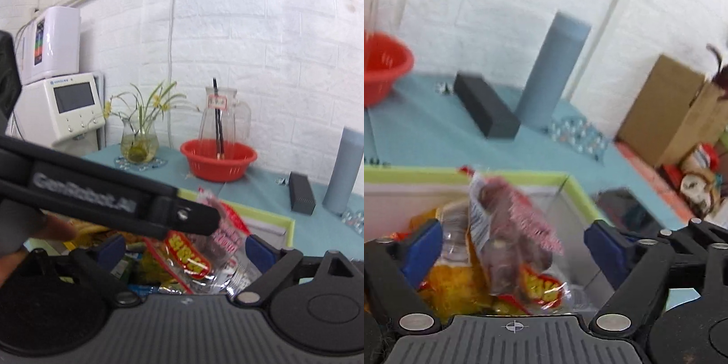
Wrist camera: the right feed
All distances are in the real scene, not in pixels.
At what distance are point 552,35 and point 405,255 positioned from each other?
0.440m

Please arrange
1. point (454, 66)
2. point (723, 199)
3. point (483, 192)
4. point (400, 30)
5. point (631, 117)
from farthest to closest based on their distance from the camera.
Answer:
point (631, 117) → point (723, 199) → point (454, 66) → point (400, 30) → point (483, 192)

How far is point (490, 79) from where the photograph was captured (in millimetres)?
608

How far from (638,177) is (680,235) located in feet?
1.218

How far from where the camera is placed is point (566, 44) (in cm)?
46.4

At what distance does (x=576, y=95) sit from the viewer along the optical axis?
2.420 feet

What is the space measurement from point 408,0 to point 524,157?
1.008 feet

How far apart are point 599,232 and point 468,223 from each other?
9.2 centimetres

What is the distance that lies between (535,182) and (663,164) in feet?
2.065

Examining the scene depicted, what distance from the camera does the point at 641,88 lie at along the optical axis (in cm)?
82.2

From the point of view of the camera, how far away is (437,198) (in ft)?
0.752

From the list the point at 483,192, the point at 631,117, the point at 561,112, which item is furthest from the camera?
the point at 631,117

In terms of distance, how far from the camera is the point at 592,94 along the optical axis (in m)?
0.761

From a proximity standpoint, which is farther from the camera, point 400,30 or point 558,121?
point 558,121

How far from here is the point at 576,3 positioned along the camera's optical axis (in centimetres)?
57.4

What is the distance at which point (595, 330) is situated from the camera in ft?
0.213

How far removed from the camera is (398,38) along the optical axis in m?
0.469

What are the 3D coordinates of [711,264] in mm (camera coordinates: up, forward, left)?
(-25, 88, -49)

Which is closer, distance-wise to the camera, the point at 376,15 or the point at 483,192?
the point at 483,192

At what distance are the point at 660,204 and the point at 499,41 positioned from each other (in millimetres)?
394

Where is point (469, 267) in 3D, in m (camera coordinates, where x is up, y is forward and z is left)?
(-0.050, 0.187, 0.043)

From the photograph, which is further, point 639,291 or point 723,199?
point 723,199

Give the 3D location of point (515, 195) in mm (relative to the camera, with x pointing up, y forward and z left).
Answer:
(-8, 194, 18)
